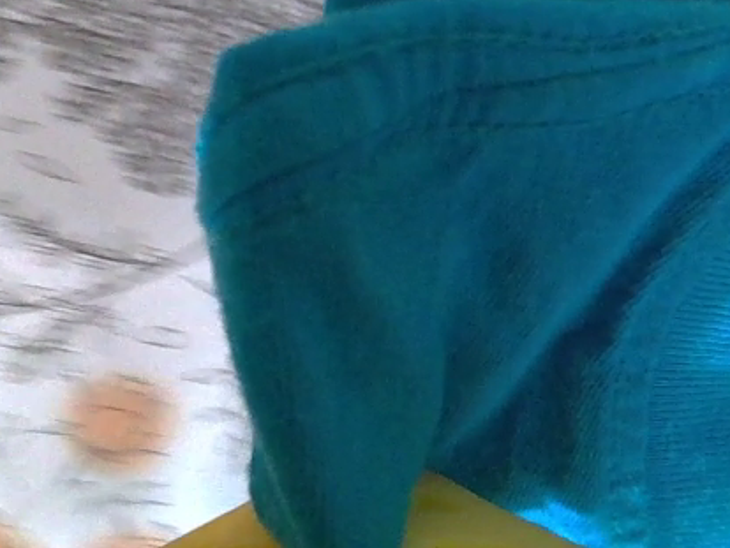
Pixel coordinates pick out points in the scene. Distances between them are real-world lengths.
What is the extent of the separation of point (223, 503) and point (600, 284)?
3.45 inches

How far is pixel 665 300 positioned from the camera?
0.112m

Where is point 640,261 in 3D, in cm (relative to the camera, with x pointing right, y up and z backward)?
(4.4, 0.2, -10.9)

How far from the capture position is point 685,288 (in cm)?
11.2

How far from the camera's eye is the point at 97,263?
5.18 inches

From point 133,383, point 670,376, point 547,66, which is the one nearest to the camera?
point 547,66

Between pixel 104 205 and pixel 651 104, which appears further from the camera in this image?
pixel 104 205

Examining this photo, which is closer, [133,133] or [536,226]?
[536,226]

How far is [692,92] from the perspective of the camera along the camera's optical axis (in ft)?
0.333

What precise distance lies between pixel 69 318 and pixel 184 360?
24 millimetres

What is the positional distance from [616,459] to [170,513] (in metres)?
0.090

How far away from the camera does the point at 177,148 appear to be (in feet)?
0.414

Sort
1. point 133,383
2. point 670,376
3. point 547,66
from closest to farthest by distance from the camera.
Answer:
1. point 547,66
2. point 670,376
3. point 133,383

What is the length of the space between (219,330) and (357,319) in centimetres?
6.0

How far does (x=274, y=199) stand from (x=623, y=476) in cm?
7.7

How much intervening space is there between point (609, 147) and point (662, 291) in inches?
1.04

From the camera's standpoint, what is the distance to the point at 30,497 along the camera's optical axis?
144 millimetres

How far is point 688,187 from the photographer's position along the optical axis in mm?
107

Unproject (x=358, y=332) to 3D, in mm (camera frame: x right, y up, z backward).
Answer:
(-1, -7, -80)

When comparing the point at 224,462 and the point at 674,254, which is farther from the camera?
the point at 224,462

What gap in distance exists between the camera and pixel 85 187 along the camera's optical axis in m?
0.128

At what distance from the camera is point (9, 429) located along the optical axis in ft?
0.461

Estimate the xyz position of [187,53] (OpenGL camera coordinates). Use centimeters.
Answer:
(-3.2, 4.0, -12.2)
